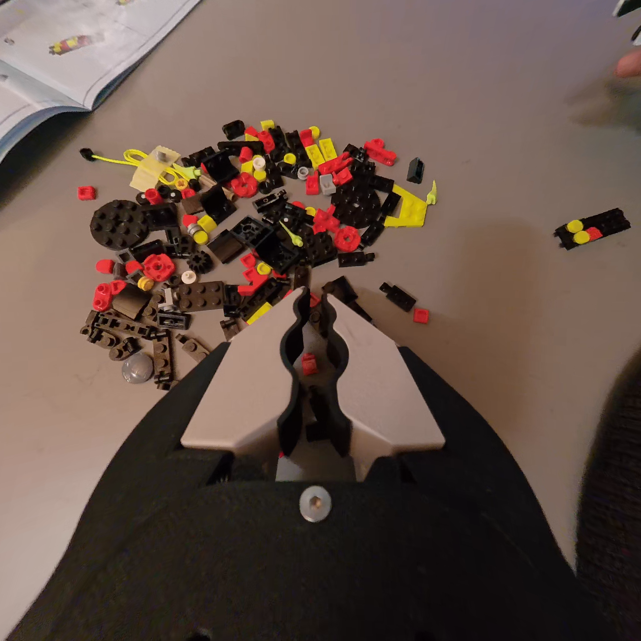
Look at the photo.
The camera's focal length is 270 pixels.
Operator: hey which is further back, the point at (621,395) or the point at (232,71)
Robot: the point at (232,71)
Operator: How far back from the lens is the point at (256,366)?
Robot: 86 millimetres
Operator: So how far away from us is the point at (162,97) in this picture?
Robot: 184 millimetres
